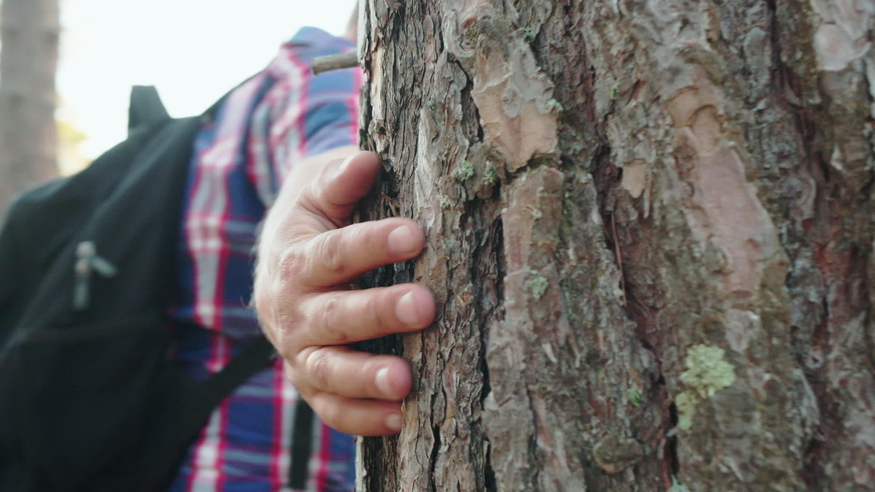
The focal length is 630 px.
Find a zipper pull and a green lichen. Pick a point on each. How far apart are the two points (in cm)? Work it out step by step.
Zipper pull: pixel (85, 272), depth ≈ 44.8 cm
Green lichen: pixel (702, 380), depth ≈ 19.0 cm
Gap across the image ≈ 33.1 cm
Depth gap = 44.8 - 19.0 = 25.8 cm
Distance = sqrt(gap across the image^2 + depth gap^2) = sqrt(33.1^2 + 25.8^2) = 42.0 cm
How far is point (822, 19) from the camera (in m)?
0.180
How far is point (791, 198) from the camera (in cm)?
18.6
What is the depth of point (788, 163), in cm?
18.7
